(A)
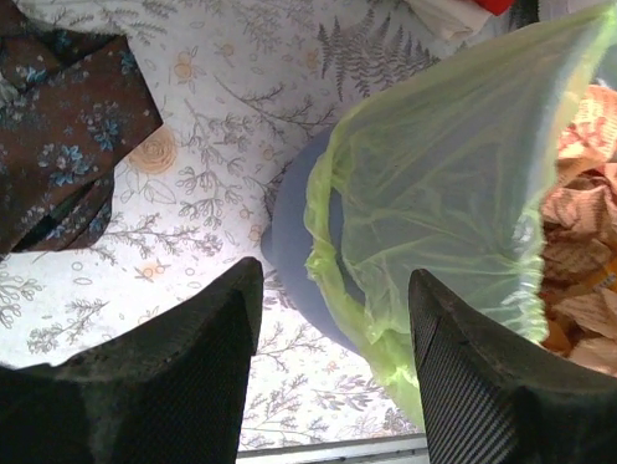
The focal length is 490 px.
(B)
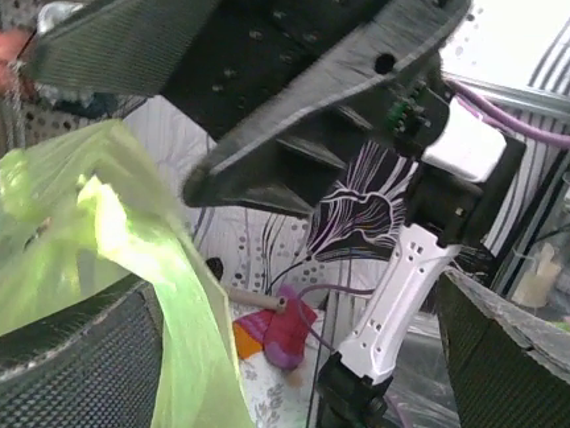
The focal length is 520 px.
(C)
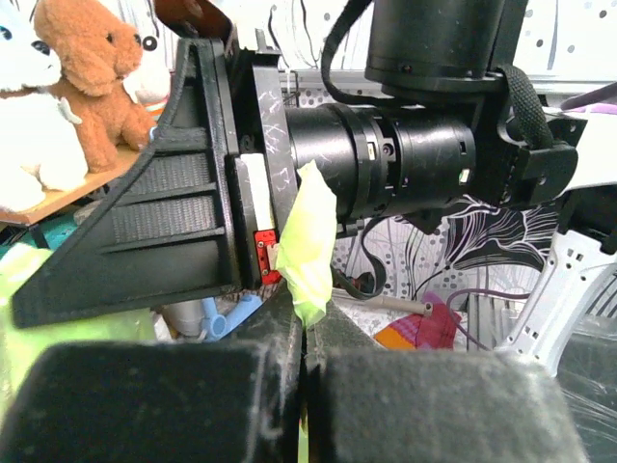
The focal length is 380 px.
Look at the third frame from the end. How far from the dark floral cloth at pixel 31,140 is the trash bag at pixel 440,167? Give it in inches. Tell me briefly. Roughly 9.9 in in a straight line.
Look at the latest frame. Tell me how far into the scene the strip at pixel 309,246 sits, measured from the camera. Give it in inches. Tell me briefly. About 4.1 in.
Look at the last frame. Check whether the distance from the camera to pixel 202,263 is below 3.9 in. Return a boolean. False
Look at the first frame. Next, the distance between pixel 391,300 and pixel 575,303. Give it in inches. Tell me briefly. Looks like 3.5 in.
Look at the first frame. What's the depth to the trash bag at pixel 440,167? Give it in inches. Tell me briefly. 8.2 in from the camera.
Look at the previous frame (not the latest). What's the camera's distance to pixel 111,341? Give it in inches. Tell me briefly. Somewhere near 4.1 in.
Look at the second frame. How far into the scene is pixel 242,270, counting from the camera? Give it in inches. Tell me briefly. About 40.0 in.
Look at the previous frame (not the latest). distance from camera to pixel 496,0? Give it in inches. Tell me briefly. Depth: 27.2 in.
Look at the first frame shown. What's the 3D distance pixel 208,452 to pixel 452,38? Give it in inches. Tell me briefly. Approximately 20.4 in.
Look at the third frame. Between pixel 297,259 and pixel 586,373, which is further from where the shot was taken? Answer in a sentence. Pixel 586,373 is further.
